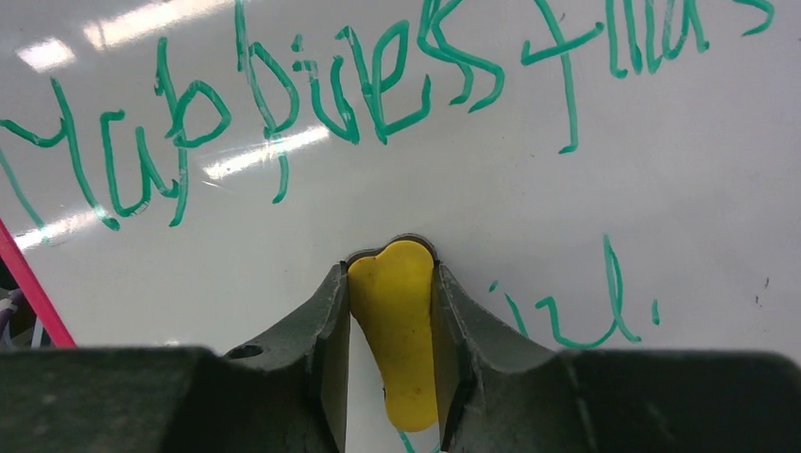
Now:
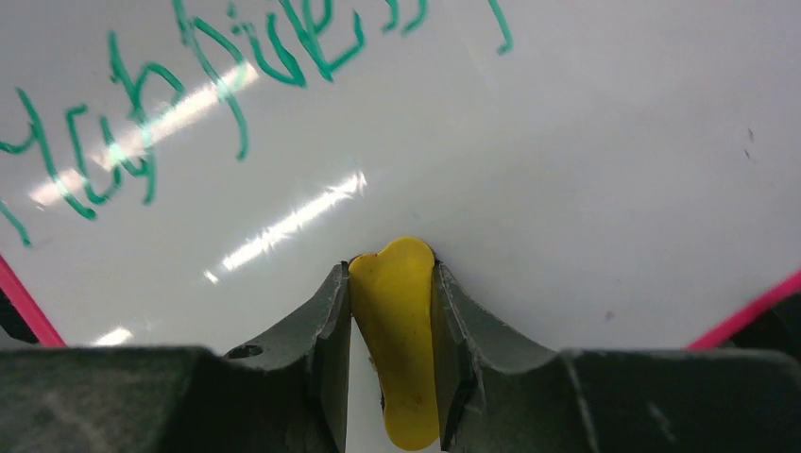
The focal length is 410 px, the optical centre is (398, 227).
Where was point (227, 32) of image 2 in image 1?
[287, 66]
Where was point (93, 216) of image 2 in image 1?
[116, 226]
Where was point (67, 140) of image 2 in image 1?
[99, 144]
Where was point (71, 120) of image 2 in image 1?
[105, 124]
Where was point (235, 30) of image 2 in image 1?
[297, 66]
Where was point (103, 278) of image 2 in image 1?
[121, 290]
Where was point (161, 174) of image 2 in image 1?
[192, 197]
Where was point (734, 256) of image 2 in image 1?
hidden
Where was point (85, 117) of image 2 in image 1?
[121, 124]
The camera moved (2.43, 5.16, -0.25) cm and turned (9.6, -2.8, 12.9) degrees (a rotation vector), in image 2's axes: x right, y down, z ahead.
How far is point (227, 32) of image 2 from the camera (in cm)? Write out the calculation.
In image 1: (287, 66)
Lens distortion: small
With the camera's turn undone = (287, 66) rotated by (-9.6, 2.8, -12.9) degrees = (289, 167)
Parallax in y = 167 − 32 = 135 px
Pixels from centre = 167 − 227 = -60 px
Depth = (focal length × move down − pixels from centre × move ahead) ÷ parallax = (410 × 5.16 − (-60) × (-0.25)) ÷ 135 = (2115.6 − 15) ÷ 135 = 2100.6 ÷ 135 = 15.6 cm
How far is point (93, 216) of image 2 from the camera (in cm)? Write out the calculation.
In image 1: (116, 226)
Lens distortion: small
With the camera's turn undone = (116, 226) rotated by (-9.6, 2.8, -12.9) degrees = (152, 355)
Parallax in y = 355 − 216 = 139 px
Pixels from centre = 355 − 227 = 128 px
Depth = (focal length × move down − pixels from centre × move ahead) ÷ parallax = (410 × 5.16 − 128 × (-0.25)) ÷ 139 = (2115.6 − (-32)) ÷ 139 = 2147.6 ÷ 139 = 15.5 cm
